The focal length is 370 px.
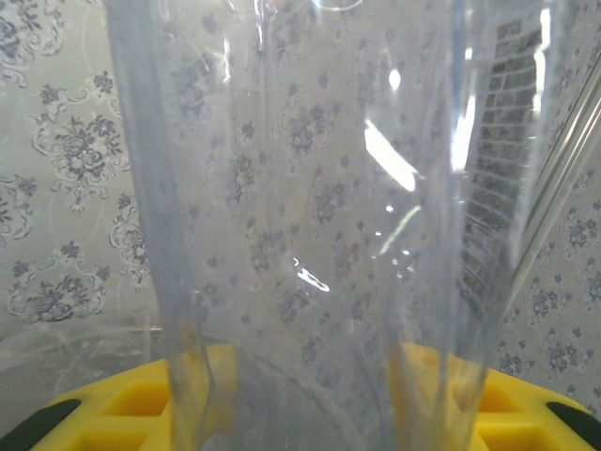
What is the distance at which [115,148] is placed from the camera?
0.905 ft

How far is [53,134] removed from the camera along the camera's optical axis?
252mm

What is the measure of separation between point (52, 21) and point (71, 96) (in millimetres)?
45

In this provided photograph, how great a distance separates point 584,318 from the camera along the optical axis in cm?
56.9

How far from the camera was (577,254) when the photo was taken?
58.7 centimetres

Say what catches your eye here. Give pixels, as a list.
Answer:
- clear plastic bottle [310,235]

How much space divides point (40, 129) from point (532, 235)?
698 mm

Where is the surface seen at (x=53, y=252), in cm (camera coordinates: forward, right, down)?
(27.9, -19.3, 2.0)

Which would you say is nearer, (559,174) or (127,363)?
(127,363)

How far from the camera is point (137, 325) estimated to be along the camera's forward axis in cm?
33.8

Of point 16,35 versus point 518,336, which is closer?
point 16,35

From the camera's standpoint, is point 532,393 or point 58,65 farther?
point 58,65

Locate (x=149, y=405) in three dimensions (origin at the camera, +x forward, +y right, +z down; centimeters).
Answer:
(7.3, -3.1, 3.6)

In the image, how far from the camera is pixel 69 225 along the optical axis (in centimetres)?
27.8

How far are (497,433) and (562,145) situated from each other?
686 mm

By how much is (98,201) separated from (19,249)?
6.3 cm

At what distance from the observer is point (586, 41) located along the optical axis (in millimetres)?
550

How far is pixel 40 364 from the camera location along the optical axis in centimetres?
30.5
